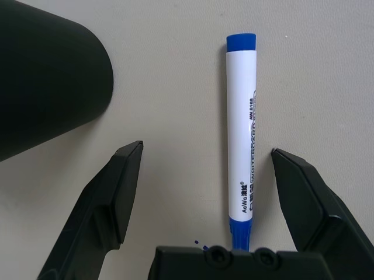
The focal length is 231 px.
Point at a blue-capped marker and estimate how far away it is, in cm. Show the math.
Location: (241, 133)
Opposite edges: (227, 142), (254, 142)
Size in pixels = 254 - 227 = 27 px
True size ≈ 1.4 cm
Depth = focal length * true size / size in pixels = 231 * 1.4 / 27 = 12.0 cm
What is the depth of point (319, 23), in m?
0.105
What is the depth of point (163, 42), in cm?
12.3
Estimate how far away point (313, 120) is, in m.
0.117
